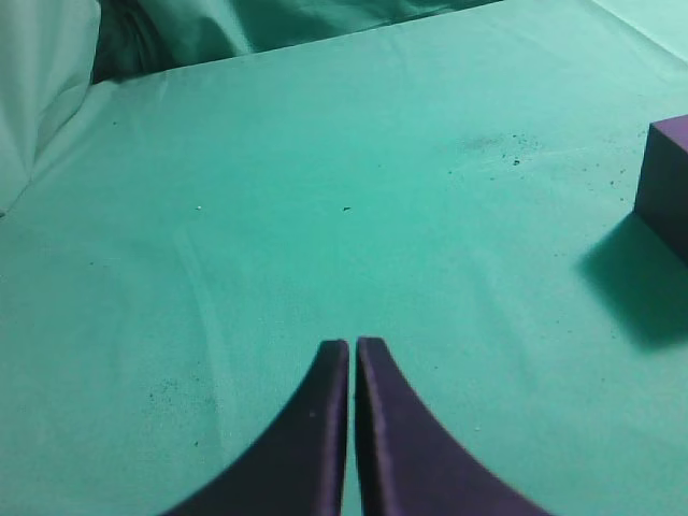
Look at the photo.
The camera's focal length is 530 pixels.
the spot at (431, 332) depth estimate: 0.299 m
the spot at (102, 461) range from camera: 0.278 m
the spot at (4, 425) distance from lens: 0.310 m
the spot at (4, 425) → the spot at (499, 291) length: 0.299 m
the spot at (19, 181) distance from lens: 0.509 m
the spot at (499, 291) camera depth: 0.311 m
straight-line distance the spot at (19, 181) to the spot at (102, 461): 0.341 m
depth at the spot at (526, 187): 0.380 m
